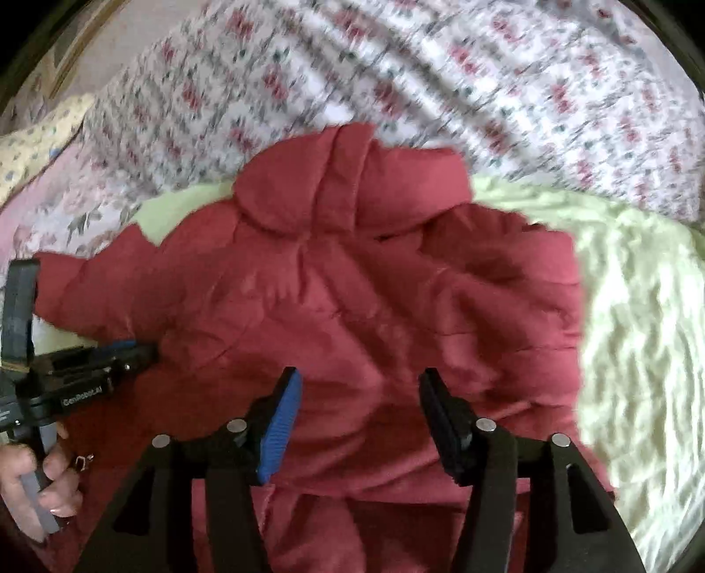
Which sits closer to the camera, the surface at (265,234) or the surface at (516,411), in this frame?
surface at (516,411)

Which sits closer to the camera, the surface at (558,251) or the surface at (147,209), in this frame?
surface at (558,251)

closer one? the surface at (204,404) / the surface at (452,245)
surface at (204,404)

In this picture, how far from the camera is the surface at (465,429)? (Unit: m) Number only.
0.072

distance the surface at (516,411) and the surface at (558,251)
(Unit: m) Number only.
0.106

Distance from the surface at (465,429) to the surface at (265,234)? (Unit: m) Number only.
0.237

